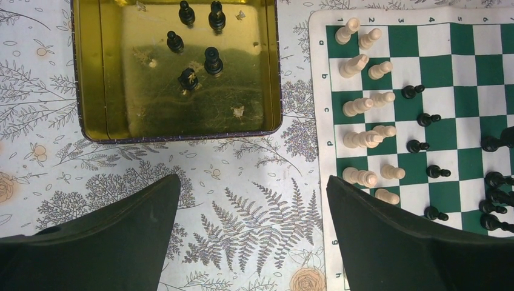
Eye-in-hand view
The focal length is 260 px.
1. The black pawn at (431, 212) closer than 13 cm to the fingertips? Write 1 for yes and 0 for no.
0
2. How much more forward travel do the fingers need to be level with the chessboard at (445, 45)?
20.7 cm
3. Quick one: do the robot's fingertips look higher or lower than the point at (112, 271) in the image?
Higher
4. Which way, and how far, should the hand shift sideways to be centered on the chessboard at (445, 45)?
Right 22.2 cm
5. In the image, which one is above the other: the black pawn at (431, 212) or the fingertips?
The fingertips
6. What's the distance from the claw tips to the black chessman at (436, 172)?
24.9 cm
